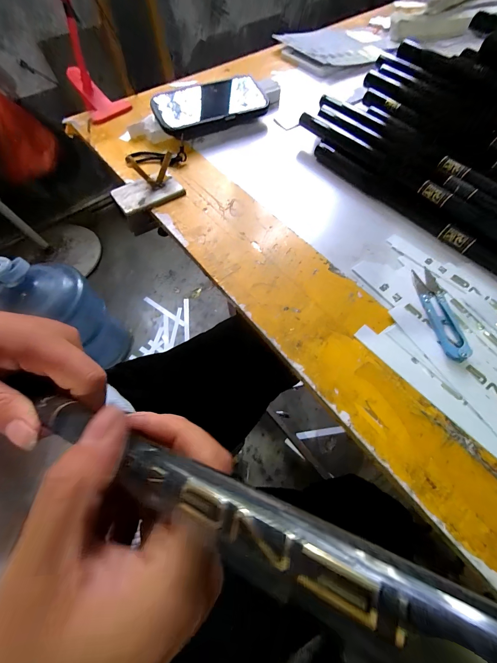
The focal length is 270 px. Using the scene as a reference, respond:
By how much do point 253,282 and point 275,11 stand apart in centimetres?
186.2

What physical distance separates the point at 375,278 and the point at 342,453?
2.511 ft

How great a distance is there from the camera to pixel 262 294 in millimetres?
278

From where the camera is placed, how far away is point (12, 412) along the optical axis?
13.9cm

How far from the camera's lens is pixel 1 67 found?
950 mm

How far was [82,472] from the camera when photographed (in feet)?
0.306

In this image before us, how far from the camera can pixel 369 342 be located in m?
0.250

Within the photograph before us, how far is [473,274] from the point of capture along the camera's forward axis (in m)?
0.279

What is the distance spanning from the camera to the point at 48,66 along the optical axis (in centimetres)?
103.3

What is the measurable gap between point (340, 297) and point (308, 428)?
2.398 ft

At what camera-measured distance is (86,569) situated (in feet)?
0.301

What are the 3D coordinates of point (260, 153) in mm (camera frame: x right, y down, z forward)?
(21, -302, 464)

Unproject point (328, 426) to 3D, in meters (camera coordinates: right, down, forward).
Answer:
(0.264, 0.313, 0.898)

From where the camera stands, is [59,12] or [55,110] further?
[55,110]

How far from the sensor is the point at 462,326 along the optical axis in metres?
0.253

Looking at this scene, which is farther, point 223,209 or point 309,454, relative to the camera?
point 309,454

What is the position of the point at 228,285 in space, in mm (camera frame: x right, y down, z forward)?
(-21, -48, 285)

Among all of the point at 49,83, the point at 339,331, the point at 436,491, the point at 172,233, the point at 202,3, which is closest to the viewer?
the point at 436,491

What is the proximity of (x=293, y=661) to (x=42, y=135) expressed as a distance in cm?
189.5

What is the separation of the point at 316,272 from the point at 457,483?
211 mm

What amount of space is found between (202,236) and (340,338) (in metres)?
0.194

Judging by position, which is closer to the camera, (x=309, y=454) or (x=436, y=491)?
(x=436, y=491)

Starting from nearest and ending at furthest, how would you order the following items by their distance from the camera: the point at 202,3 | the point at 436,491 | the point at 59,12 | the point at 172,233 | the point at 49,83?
the point at 436,491, the point at 172,233, the point at 59,12, the point at 49,83, the point at 202,3
